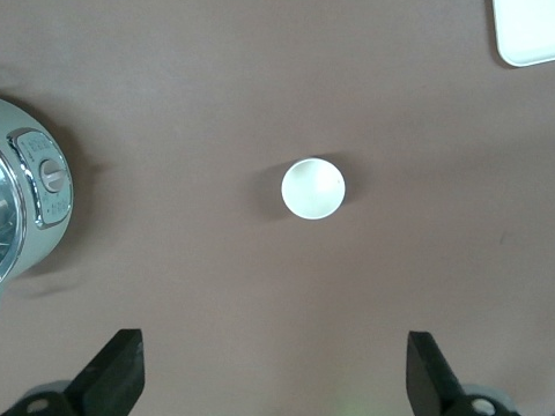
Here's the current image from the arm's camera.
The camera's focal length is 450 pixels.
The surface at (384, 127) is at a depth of 61 cm.
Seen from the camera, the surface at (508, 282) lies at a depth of 67 cm.
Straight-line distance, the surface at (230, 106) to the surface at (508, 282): 49 cm.
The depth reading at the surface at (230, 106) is 61 cm.
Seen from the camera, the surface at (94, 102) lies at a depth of 61 cm.
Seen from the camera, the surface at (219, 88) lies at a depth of 60 cm.
